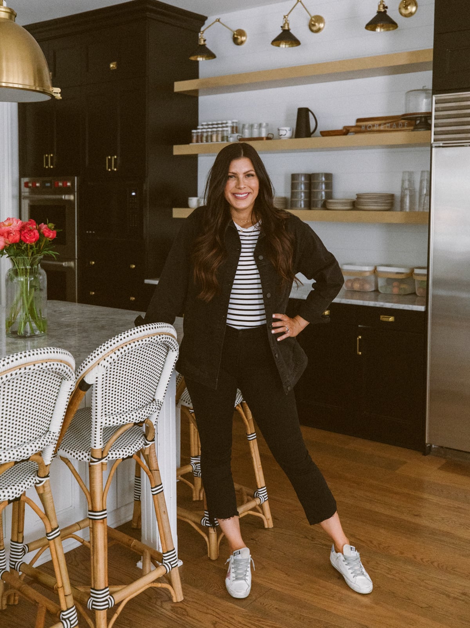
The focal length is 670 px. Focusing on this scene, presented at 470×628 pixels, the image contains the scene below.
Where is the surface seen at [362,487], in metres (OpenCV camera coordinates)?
(0.62, 0.85, 3.27)

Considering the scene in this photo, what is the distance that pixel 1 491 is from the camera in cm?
169

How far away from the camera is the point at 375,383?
3.90m

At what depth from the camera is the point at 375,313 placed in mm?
3842

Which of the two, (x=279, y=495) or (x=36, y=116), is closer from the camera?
(x=279, y=495)

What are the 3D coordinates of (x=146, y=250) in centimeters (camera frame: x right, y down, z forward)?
(-64, -45, 480)

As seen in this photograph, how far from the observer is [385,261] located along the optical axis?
4.33m

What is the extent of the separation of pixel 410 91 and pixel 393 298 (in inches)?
48.2

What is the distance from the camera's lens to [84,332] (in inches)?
99.4

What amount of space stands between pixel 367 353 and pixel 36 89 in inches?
93.7

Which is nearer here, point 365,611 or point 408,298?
point 365,611

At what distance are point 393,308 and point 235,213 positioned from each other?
70.6 inches

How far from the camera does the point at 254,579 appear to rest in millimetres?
2428

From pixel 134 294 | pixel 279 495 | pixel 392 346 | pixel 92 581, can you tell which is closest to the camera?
pixel 92 581

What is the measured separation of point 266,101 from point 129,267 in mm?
1547

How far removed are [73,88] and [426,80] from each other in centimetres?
269

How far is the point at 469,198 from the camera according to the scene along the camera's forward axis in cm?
342

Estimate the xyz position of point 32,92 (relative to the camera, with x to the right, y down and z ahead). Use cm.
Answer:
(-76, -83, 252)

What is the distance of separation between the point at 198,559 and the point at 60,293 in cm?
330

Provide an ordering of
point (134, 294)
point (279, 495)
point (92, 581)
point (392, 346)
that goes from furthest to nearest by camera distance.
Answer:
point (134, 294) → point (392, 346) → point (279, 495) → point (92, 581)

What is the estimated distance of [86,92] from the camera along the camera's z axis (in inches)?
200

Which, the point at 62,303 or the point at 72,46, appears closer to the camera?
the point at 62,303

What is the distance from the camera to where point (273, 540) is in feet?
8.93
